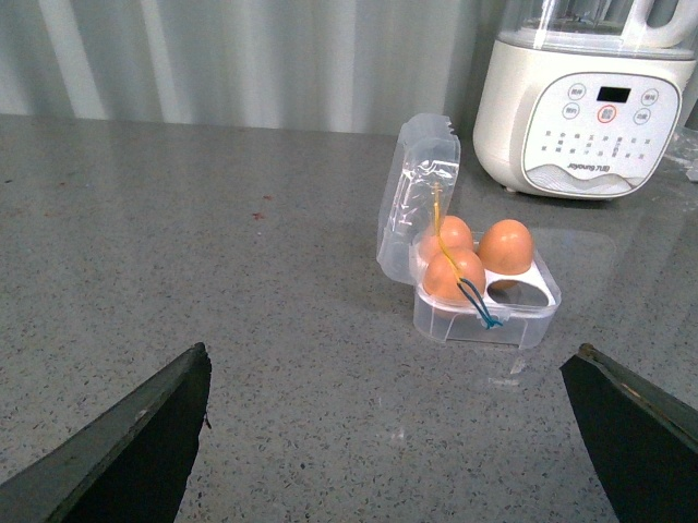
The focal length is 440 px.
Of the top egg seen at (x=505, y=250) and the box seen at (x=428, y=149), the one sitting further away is the top egg.
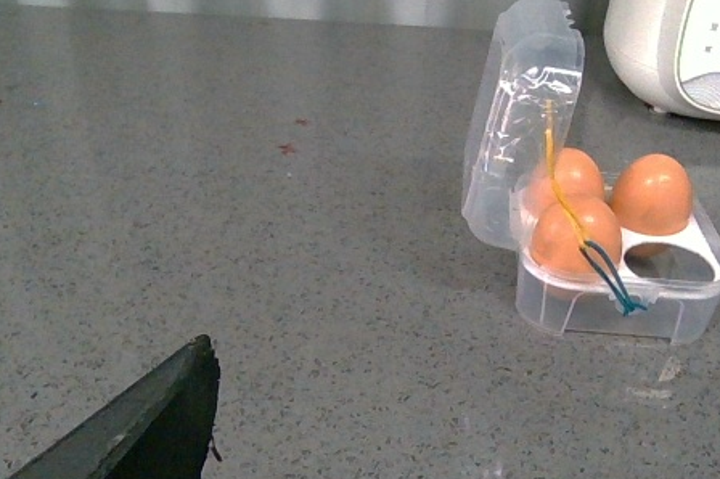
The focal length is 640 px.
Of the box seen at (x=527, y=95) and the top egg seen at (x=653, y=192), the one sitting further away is the top egg.
